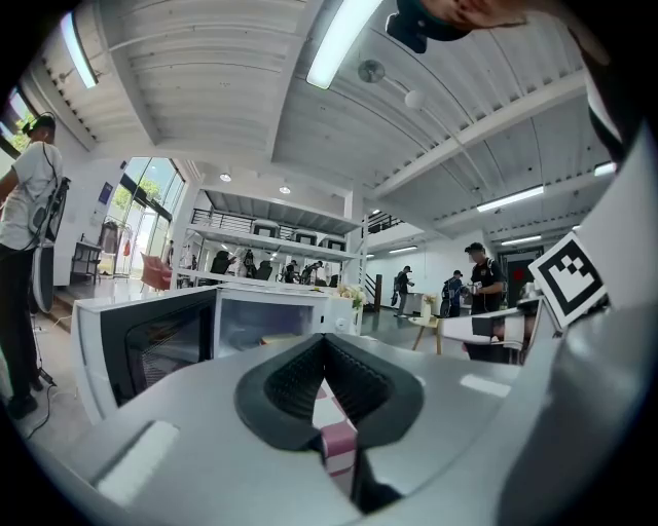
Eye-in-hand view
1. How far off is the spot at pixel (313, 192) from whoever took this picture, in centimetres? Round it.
Maybe 384 centimetres.
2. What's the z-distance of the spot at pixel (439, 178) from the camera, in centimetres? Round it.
About 206 centimetres from the camera.
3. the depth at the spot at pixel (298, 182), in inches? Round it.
Roughly 90 inches.
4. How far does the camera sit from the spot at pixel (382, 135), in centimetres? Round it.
That's 159 centimetres.
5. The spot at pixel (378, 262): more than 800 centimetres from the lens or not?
nope
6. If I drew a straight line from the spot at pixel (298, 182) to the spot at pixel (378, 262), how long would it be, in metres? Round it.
4.17 metres
